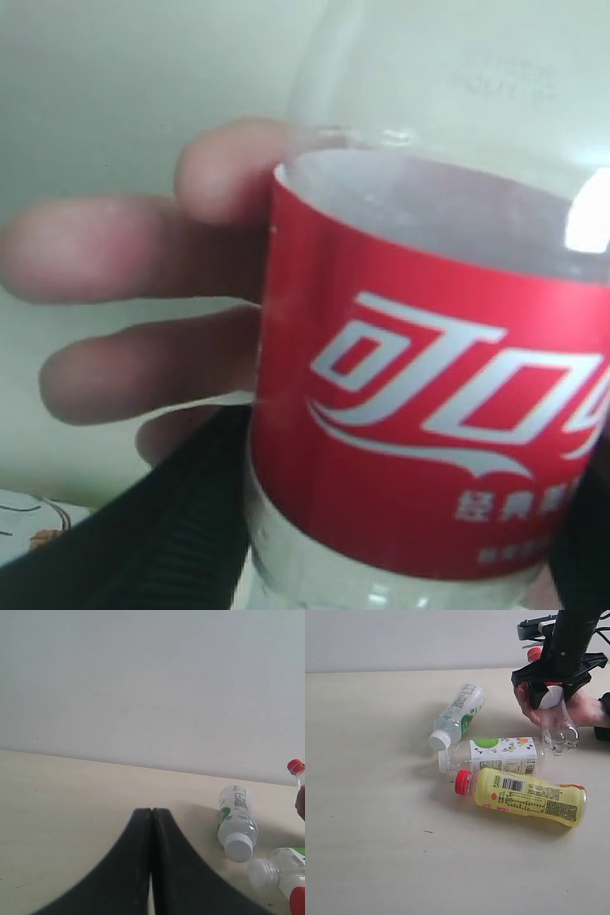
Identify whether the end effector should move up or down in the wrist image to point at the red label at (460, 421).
up
